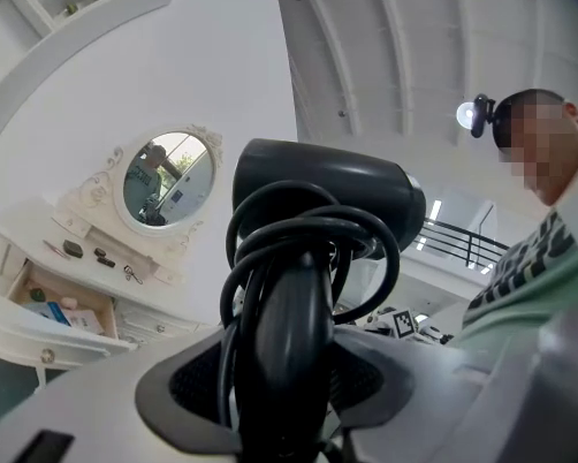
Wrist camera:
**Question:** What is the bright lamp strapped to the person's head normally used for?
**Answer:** It lights up whatever the wearer is facing while leaving their hands free.

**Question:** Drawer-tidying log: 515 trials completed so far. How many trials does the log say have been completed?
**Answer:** 515 trials

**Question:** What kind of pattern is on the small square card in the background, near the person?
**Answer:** A blocky black-and-white pattern

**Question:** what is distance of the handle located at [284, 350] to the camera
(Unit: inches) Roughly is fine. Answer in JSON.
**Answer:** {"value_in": 3}

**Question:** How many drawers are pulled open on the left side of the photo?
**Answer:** One

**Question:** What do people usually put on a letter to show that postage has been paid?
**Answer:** A postage stamp

